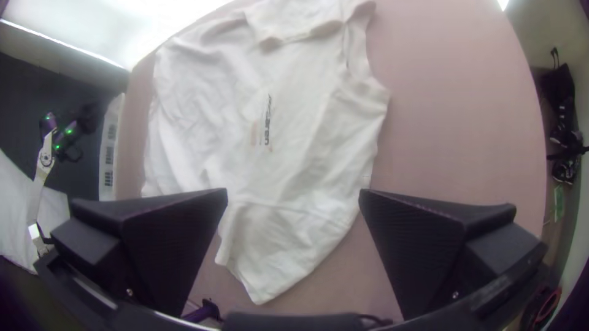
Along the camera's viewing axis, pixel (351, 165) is 27 centimeters out.
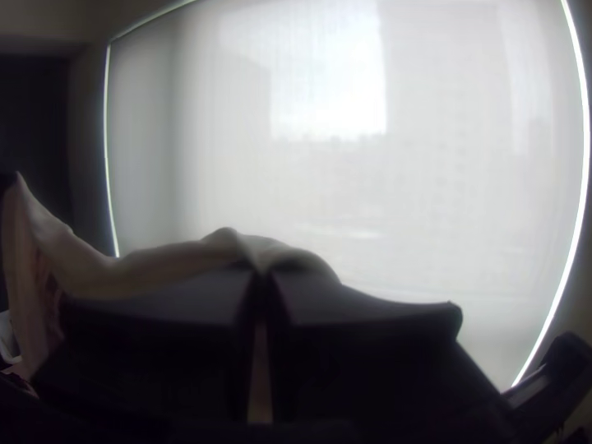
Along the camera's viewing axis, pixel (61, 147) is 131 centimeters out.
